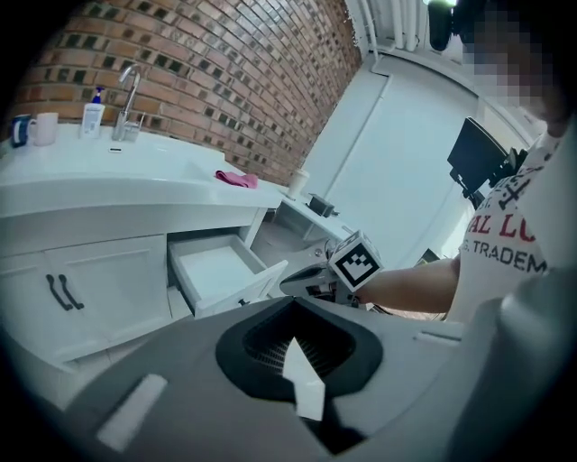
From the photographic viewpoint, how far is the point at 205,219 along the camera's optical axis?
13.32 inches

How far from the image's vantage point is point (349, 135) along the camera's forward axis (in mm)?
1282

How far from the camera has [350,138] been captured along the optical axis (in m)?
1.281

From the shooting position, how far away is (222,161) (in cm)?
70.7

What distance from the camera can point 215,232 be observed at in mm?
504

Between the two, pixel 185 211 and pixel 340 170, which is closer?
pixel 185 211

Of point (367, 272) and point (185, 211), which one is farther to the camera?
point (185, 211)

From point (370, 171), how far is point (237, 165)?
49.60 inches

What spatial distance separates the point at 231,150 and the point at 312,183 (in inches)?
39.43

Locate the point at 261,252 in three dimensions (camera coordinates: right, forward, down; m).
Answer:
(-0.233, 1.035, 0.177)

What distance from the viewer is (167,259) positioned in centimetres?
32.3

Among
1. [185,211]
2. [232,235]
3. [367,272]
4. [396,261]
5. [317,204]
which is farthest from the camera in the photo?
[396,261]

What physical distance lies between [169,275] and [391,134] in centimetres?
200.1

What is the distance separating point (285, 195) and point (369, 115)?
4.716 ft

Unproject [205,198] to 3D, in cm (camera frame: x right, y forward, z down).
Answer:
(-19.8, 27.4, -7.2)

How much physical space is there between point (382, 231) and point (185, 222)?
1514mm

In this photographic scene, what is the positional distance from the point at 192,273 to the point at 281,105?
1190 millimetres

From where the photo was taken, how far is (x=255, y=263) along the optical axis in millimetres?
487

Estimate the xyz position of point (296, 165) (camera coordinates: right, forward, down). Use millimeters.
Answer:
(52, 1478, -743)

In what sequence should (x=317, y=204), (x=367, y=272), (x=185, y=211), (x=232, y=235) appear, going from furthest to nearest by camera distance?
(x=317, y=204) > (x=232, y=235) > (x=185, y=211) > (x=367, y=272)

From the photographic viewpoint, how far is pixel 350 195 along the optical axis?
1351mm

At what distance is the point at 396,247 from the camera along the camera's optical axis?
1165 millimetres
